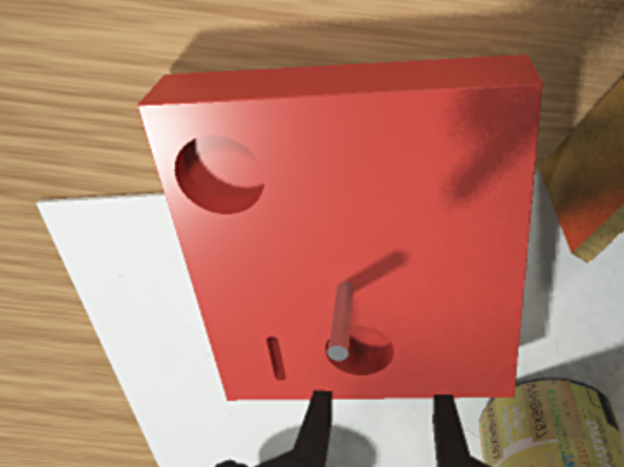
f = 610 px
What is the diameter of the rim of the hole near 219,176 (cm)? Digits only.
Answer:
3.0
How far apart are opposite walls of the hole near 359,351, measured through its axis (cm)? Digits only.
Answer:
2.8
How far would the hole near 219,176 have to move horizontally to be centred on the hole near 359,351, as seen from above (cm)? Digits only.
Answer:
9.3
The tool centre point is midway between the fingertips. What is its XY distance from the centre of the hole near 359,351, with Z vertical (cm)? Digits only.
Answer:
4.6
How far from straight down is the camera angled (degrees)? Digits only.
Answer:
36
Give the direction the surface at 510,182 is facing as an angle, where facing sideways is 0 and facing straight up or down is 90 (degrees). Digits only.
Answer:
90
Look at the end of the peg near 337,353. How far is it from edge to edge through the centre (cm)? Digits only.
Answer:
0.7
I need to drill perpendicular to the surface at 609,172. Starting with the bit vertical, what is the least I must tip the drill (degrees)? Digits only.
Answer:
90
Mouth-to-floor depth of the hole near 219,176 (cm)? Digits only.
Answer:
1.1
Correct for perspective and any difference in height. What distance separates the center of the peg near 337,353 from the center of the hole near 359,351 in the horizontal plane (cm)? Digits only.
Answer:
3.3
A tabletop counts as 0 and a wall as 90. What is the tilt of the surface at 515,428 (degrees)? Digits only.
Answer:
90
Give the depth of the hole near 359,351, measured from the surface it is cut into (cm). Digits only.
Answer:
1.2
